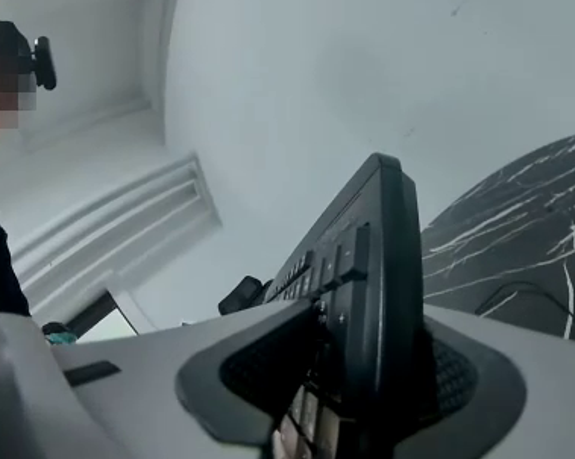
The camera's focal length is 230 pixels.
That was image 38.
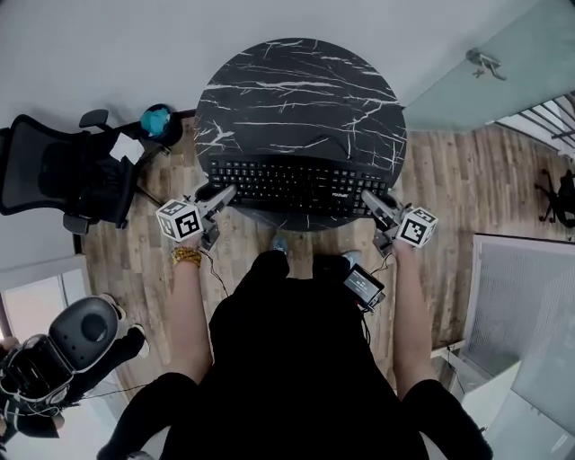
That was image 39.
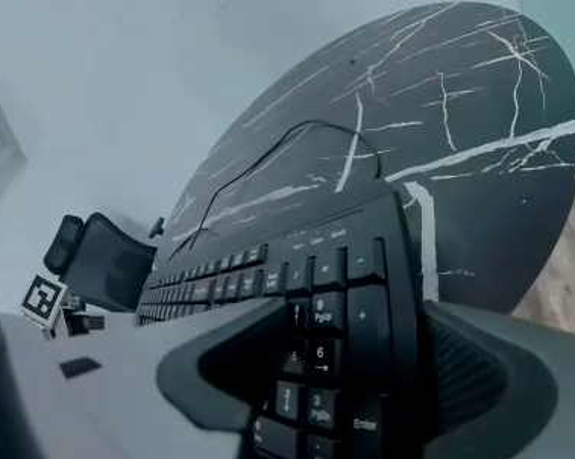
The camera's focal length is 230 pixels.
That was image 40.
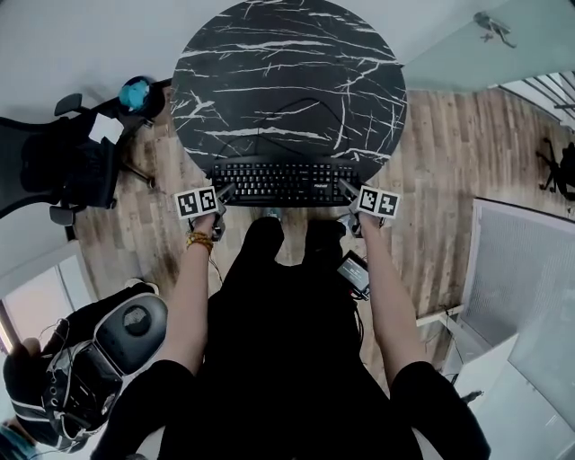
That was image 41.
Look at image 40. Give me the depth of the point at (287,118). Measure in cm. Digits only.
36.0
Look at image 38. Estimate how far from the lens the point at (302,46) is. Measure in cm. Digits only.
66.9
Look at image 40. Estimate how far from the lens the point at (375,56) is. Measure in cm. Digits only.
27.3
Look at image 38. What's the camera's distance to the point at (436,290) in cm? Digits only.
39.8
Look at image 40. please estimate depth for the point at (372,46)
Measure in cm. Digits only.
30.4
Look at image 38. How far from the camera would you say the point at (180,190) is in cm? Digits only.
181.3
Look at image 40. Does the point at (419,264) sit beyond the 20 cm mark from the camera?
Nope
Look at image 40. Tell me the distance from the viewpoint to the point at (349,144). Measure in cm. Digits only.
20.6
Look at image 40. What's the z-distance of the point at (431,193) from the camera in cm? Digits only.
12.2
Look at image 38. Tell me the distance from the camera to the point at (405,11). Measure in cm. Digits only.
39.7
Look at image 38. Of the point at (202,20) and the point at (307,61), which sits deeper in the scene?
point at (202,20)
